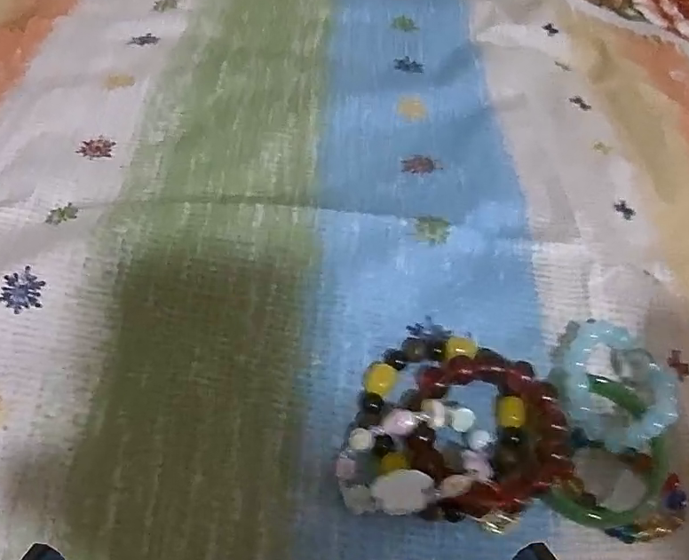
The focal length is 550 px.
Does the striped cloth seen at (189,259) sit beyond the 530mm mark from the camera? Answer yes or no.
No

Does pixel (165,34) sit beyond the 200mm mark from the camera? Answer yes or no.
Yes

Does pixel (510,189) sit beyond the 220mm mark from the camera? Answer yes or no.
Yes

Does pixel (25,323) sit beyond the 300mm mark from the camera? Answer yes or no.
No

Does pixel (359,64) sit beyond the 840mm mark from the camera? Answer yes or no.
No

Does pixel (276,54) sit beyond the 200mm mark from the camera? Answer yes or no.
Yes

